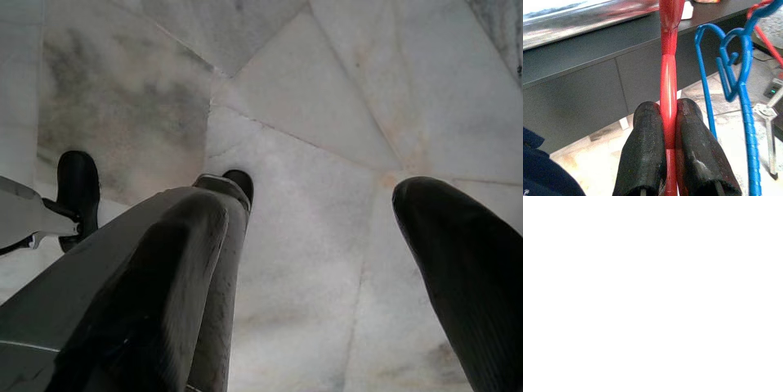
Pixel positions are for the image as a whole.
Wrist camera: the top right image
Judging by depth only, is the spot at pixel (670, 112) nearer to the viewer than the spot at pixel (640, 61)? Answer: yes
Judging by depth only, is the spot at pixel (764, 175) nearer to the viewer than the spot at pixel (534, 39)? Answer: no
Judging by depth only, is the spot at pixel (613, 147) nearer to the viewer than the spot at pixel (608, 64)? Answer: no
